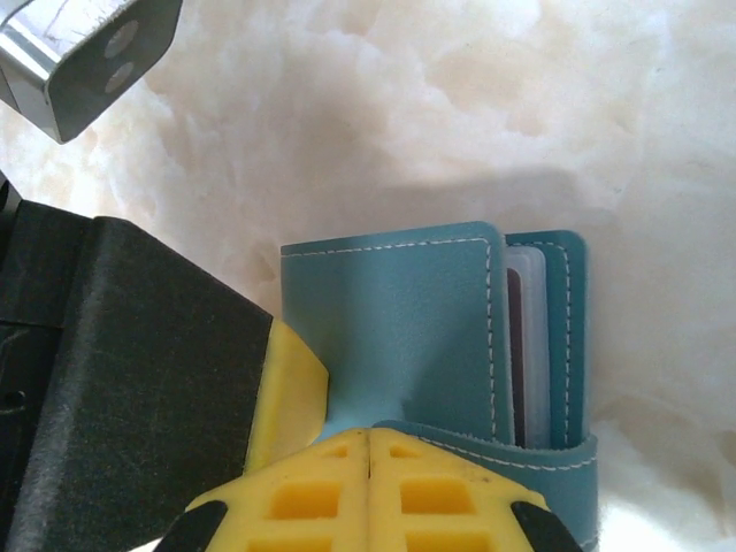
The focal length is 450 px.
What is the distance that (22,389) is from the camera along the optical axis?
2.79 inches

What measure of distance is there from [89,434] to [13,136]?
25.5 centimetres

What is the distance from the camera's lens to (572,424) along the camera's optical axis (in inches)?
3.66

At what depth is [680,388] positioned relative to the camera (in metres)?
0.092

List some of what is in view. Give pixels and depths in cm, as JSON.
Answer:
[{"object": "credit card", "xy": [516, 345], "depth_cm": 9.5}, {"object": "snap strap", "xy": [506, 454], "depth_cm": 8.6}, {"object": "card holder", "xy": [391, 322], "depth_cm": 10.2}]

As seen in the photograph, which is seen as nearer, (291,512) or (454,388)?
(291,512)

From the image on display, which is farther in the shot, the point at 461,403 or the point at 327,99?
the point at 327,99

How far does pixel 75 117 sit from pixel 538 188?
10.9 cm

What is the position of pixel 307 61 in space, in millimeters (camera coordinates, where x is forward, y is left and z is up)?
(138, 19, 67)

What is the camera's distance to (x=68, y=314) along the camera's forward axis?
0.074 m

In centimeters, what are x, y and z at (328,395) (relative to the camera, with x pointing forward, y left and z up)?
(11.6, 1.0, -2.9)

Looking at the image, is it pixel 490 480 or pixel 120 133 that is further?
pixel 120 133

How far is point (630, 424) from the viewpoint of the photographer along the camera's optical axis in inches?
3.83

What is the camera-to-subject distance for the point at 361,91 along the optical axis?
0.129 m

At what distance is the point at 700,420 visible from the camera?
9.1 cm

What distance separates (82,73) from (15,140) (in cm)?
20.5

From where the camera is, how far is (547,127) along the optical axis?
0.339 ft
